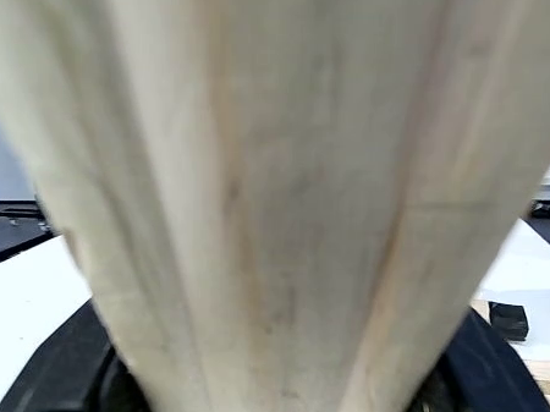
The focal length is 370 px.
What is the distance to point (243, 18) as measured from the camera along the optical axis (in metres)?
0.034

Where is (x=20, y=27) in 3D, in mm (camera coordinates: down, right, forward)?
(-17, -24, 36)

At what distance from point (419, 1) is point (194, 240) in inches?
1.37

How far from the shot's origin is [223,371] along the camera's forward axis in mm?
57

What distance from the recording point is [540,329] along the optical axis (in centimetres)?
31.4

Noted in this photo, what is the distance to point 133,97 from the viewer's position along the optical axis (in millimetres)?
38

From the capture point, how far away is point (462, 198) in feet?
0.139

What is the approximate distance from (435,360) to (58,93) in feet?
0.200

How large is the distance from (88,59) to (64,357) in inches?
1.79

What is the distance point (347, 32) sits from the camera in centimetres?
3.4

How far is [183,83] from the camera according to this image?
37 mm

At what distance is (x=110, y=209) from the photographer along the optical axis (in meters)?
0.045

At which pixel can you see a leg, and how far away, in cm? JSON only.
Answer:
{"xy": [289, 157], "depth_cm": 4.0}

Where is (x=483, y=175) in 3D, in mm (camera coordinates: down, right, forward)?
(-3, 23, 41)

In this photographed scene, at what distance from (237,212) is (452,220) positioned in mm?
26
